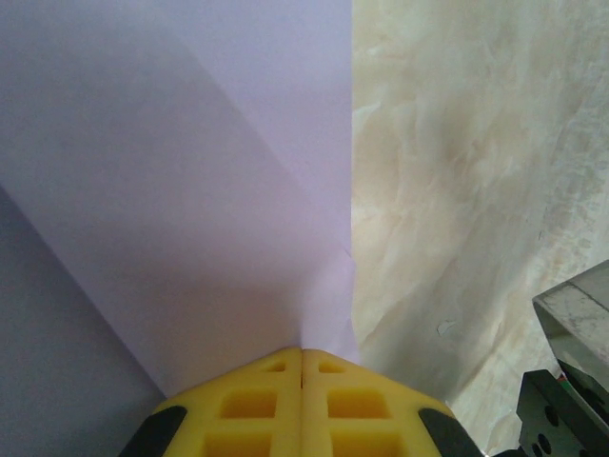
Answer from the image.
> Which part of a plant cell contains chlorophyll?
Chlorophyll is found in the chloroplasts.
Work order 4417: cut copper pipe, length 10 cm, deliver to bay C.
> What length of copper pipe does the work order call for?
10 cm
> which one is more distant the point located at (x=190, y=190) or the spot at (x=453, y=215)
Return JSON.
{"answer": "spot at (x=453, y=215)"}
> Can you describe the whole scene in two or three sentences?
A pale lilac sheet that looks like paper covers the left side, with diagonal edges or shadows across it. To its right is a cream surface with a marbled pattern. Yellow gripper fingers come in from the bottom, and a metallic object and a black part with holes are at the lower right.
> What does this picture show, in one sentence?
A close-up view shows yellow gripper fingers at a pale lilac, paper-like sheet lying on a cream marbled surface.
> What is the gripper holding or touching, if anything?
Apparently a pale lilac, paper-like sheet
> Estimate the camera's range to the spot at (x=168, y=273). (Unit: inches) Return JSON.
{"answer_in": 2.6}
